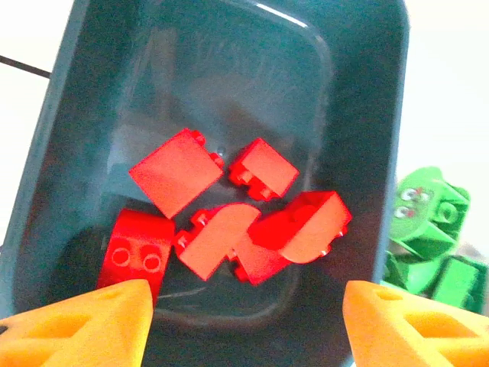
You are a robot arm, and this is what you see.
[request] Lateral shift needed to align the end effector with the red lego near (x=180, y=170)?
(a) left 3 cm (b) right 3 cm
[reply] a
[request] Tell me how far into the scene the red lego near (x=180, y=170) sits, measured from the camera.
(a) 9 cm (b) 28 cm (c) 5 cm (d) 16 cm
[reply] d
